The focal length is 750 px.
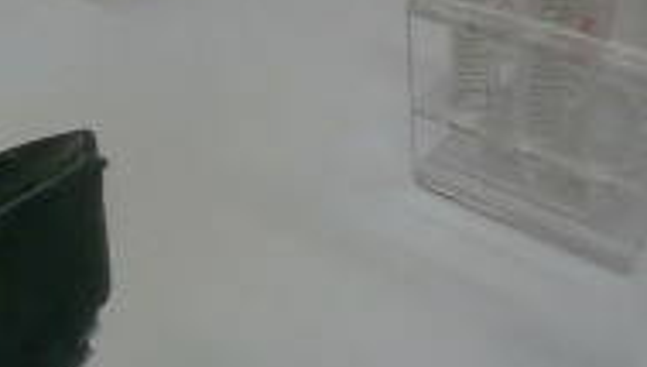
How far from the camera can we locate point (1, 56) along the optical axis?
363mm

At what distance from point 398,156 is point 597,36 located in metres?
0.096

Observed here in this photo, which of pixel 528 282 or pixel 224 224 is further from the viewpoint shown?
pixel 224 224

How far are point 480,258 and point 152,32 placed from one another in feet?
0.700

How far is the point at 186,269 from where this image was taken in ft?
0.806

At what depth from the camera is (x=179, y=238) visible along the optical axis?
0.257 metres

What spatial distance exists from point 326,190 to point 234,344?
6.8cm

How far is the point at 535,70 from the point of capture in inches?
8.00

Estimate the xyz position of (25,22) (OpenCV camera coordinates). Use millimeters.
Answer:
(-152, -83, 390)

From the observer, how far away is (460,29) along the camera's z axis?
21.1 centimetres

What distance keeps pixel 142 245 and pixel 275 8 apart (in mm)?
166

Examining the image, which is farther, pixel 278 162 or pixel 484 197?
pixel 278 162

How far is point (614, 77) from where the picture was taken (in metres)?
0.187

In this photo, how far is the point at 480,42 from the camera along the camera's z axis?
0.211m

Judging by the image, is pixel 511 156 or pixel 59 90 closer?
pixel 511 156

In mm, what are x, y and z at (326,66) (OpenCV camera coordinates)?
(2, -52, 328)

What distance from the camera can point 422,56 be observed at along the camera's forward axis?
0.326 metres
